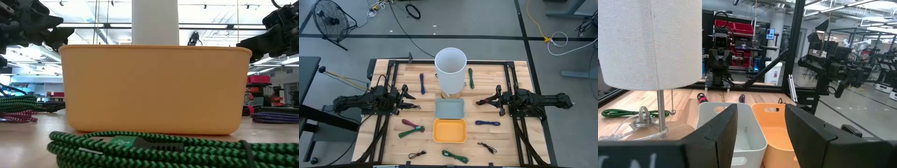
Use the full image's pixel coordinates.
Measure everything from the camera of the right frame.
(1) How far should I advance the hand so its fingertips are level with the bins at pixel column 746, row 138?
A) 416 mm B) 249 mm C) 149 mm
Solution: B) 249 mm
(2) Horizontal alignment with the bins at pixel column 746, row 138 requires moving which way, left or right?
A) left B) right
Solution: A) left
